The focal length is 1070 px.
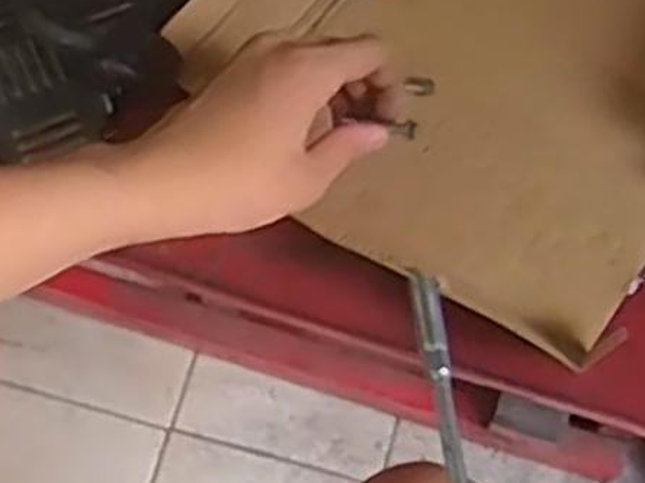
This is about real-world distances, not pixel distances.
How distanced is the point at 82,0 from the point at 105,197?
217 mm

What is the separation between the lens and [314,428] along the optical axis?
972 mm

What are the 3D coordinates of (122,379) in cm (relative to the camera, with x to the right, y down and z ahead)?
(-18.2, 12.6, 98.3)

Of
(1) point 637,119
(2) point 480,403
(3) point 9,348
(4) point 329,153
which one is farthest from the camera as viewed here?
(3) point 9,348

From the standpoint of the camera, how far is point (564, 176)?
549mm

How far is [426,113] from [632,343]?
15.9 centimetres

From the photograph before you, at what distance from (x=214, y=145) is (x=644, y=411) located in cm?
24.4

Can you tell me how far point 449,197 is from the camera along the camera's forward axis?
546mm

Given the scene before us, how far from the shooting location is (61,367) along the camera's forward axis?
38.88 inches

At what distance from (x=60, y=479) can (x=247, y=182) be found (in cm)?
59.7

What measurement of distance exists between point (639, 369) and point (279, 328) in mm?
453

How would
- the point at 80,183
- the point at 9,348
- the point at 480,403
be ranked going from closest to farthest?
1. the point at 80,183
2. the point at 480,403
3. the point at 9,348

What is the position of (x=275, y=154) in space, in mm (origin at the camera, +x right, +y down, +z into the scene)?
(-20, -37, 451)

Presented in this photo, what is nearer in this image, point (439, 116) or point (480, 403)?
point (439, 116)

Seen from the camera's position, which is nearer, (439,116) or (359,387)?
(439,116)

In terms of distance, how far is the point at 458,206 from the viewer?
1.790ft

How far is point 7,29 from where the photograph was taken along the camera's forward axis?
1.904ft

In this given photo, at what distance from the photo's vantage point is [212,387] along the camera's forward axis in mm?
976

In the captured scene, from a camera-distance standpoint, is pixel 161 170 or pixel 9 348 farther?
pixel 9 348

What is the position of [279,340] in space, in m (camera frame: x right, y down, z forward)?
(-0.037, 0.085, 0.922)

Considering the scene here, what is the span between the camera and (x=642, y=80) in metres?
0.546

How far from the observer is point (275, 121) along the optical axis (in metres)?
0.449

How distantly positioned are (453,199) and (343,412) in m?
0.467
